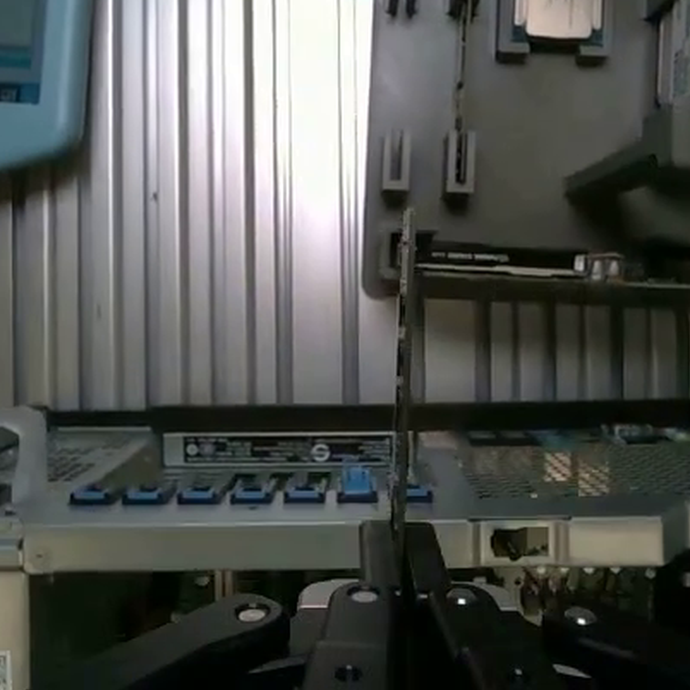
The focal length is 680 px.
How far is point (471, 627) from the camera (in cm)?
9.6
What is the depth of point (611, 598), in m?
0.382
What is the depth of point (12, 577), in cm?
23.7
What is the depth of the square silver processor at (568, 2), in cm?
38.7
